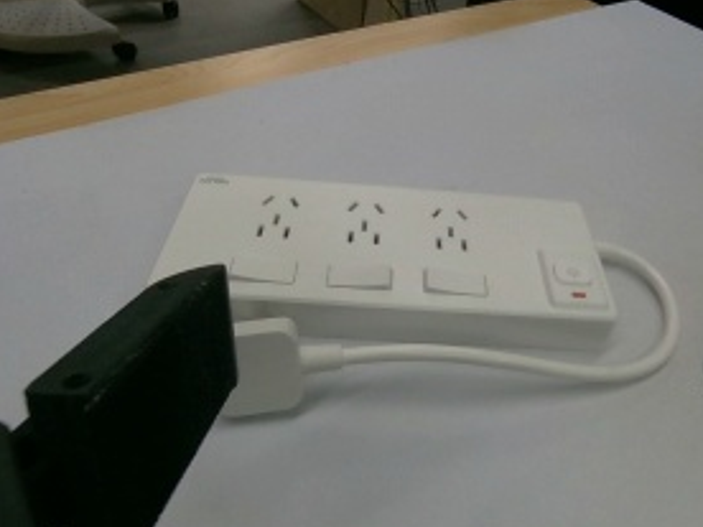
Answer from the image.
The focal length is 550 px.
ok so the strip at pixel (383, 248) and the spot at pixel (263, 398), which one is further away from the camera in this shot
The strip at pixel (383, 248), I'd say.

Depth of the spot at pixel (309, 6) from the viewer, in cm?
Depth: 211.6 centimetres.

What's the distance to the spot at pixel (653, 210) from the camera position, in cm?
Roughly 33.5 centimetres from the viewpoint.

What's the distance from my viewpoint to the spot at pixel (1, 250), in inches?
11.6 inches or so.

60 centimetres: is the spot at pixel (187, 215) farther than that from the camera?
no

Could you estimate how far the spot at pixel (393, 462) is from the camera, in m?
0.218 metres from the camera.

